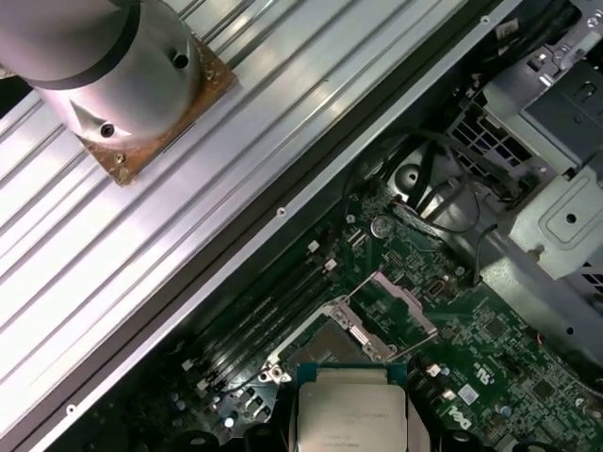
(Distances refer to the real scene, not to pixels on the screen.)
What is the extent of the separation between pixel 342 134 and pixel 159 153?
0.250 metres

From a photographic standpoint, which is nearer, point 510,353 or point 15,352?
point 510,353

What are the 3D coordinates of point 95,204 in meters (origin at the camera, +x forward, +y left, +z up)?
(0.372, 0.206, 0.025)

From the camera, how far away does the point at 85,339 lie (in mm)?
358

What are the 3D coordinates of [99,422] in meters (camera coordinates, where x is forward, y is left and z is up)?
(0.258, 0.141, -0.134)

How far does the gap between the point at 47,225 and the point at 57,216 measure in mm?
13

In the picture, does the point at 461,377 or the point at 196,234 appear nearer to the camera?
the point at 461,377

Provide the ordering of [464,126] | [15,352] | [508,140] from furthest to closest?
[15,352] > [464,126] > [508,140]

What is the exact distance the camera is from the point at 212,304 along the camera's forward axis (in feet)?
0.980

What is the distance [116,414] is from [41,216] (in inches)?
8.61

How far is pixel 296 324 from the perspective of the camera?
0.317 meters

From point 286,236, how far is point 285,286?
0.054m

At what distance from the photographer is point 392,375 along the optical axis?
15.9 centimetres

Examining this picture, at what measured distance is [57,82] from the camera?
0.883ft

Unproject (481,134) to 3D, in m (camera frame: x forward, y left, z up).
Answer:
(0.274, -0.133, 0.070)

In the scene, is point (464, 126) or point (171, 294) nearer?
point (171, 294)

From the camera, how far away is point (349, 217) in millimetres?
326

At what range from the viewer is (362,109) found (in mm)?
181

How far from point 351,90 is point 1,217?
0.376m

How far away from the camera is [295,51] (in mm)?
376

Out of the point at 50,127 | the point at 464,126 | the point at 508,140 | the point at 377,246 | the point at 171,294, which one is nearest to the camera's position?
the point at 171,294

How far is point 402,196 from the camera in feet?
1.119

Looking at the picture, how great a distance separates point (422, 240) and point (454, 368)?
4.23 inches
